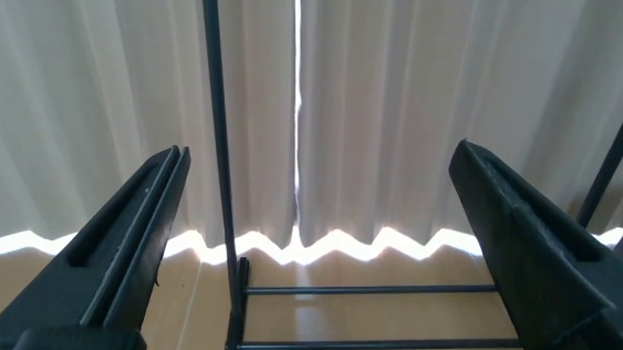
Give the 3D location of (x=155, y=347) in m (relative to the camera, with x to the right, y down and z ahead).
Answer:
(-0.361, 0.398, 0.808)

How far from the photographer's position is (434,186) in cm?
101.5

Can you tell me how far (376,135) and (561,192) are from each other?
0.572 metres

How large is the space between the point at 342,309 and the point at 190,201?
52.4cm

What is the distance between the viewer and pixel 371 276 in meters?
1.035

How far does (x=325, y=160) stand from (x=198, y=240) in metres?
0.469

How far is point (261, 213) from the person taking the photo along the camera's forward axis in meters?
1.064

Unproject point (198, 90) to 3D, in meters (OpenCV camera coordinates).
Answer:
(-0.272, -0.204, 0.851)

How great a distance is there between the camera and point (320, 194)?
1.019 m

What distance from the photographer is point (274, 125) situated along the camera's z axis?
0.918 m

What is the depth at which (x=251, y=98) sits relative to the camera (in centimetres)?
89.5

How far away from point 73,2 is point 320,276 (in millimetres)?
907

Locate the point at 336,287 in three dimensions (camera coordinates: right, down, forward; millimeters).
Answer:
(68, 309, 995)

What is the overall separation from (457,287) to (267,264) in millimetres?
531

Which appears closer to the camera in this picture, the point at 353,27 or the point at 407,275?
the point at 353,27

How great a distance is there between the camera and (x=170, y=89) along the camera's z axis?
0.864 metres

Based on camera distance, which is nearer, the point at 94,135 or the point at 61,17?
the point at 61,17

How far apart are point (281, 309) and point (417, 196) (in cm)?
48.7

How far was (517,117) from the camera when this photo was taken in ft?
3.040

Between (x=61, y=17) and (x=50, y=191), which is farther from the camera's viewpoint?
(x=50, y=191)

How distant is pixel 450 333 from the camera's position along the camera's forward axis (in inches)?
35.33
